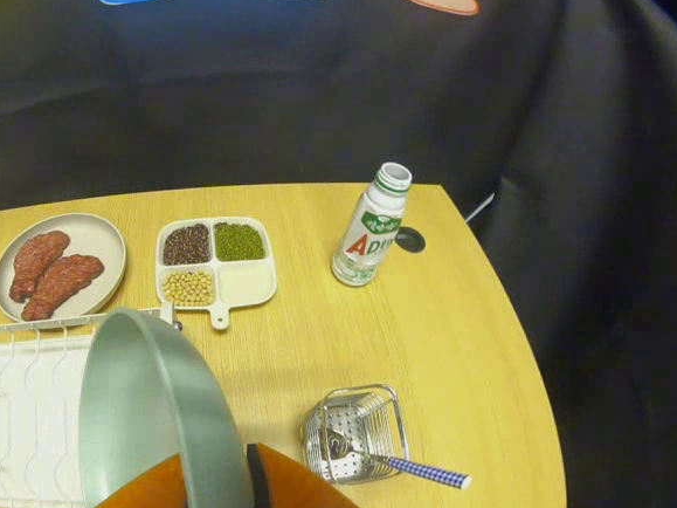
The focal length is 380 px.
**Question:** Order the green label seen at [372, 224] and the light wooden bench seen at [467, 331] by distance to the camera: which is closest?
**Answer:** The green label.

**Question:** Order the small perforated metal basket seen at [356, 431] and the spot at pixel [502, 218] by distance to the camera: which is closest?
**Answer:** The small perforated metal basket seen at [356, 431].

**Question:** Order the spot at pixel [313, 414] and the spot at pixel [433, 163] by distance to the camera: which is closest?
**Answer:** The spot at pixel [313, 414].

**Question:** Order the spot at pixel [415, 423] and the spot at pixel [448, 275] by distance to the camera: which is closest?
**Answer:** The spot at pixel [415, 423].

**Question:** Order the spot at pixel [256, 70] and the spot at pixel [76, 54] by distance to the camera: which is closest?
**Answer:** The spot at pixel [76, 54].

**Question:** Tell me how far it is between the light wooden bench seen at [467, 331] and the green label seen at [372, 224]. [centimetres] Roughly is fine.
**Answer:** 23 centimeters.

